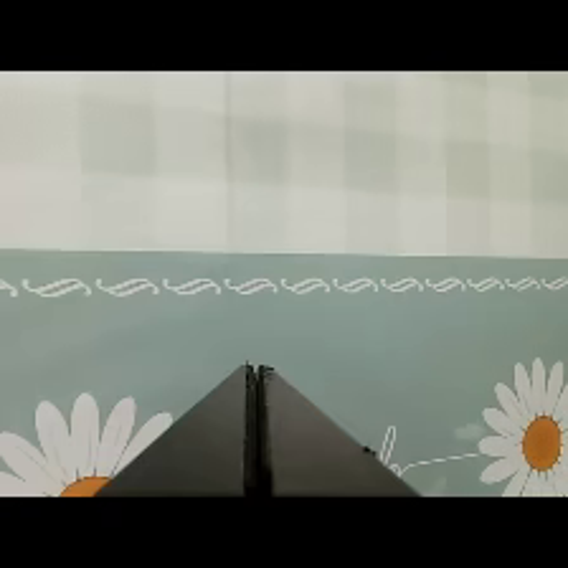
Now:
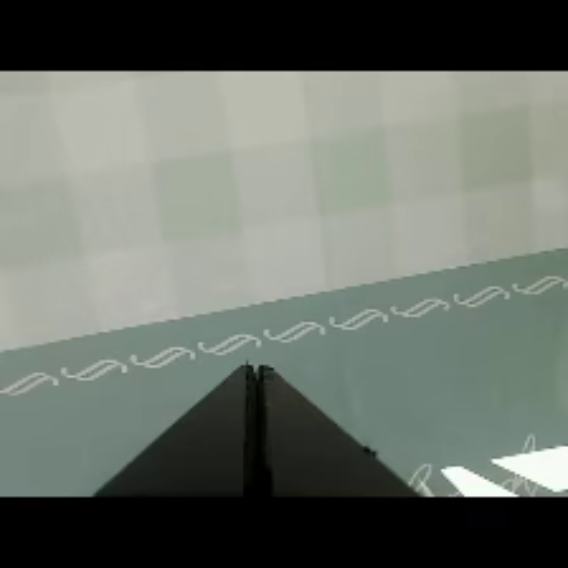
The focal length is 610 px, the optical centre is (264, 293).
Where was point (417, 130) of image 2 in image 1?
[312, 129]
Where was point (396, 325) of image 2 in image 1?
[286, 298]
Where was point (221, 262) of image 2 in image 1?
[129, 204]
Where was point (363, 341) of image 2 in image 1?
[254, 307]
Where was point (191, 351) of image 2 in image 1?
[84, 287]
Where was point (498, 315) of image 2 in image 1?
[370, 305]
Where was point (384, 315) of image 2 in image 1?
[273, 286]
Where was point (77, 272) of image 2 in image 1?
out of view
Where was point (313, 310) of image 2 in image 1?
[210, 268]
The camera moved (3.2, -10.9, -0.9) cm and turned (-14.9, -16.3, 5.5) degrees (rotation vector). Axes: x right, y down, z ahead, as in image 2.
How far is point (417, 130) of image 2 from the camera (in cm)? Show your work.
Same point in image 1: (312, 129)
Lens distortion: small
Without the rotation = (312, 129) rotated by (14.9, 16.3, -5.5) degrees = (486, -92)
Disparity in y = -92 − 130 = -222 px
Pixels from centre = -92 − 293 = -385 px
Depth = (focal length × move down − pixels from centre × move ahead) ÷ disparity = (610 × (-10.9) − (-385) × (-0.9)) ÷ (-222) = (-6649 − 346.5) ÷ (-222) = -6995.5 ÷ (-222) = 31.5 cm
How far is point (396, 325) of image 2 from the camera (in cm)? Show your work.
Same point in image 1: (286, 298)
Lens distortion: small
Without the rotation = (286, 298) rotated by (14.9, 16.3, -5.5) degrees = (463, 120)
Disparity in y = 120 − 325 = -205 px
Pixels from centre = 120 − 293 = -173 px
Depth = (focal length × move down − pixels from centre × move ahead) ÷ disparity = (610 × (-10.9) − (-173) × (-0.9)) ÷ (-205) = (-6649 − 155.7) ÷ (-205) = -6804.7 ÷ (-205) = 33.2 cm
